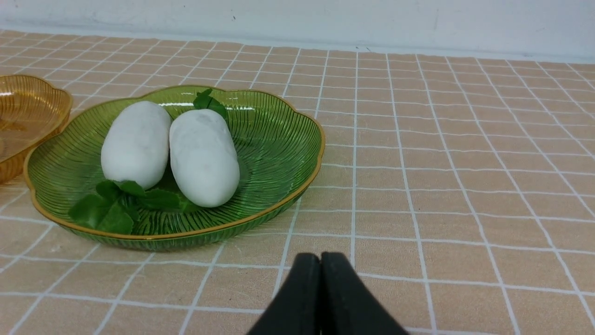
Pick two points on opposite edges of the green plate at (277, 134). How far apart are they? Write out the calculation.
True span ≈ 22.9 cm
Edges: (32, 201), (323, 134)
Span in pixels = √((323 − 32)² + (201 − 134)²) = 299 px
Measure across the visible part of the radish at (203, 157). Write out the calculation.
True span ≈ 5.3 cm
Edges: (171, 166), (235, 150)
Span in pixels = √((235 − 171)² + (166 − 150)²) = 66 px
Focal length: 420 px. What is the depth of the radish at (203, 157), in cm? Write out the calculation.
Depth = focal length × true span ÷ span in pixels = 420 × 5.3 ÷ 66 = 33.7 cm
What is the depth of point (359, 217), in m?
0.346
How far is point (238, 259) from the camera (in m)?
0.302
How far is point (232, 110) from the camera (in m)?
0.449
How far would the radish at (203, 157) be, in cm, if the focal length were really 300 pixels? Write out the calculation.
Depth = focal length × true span ÷ span in pixels = 300 × 5.3 ÷ 66 = 24.1 cm
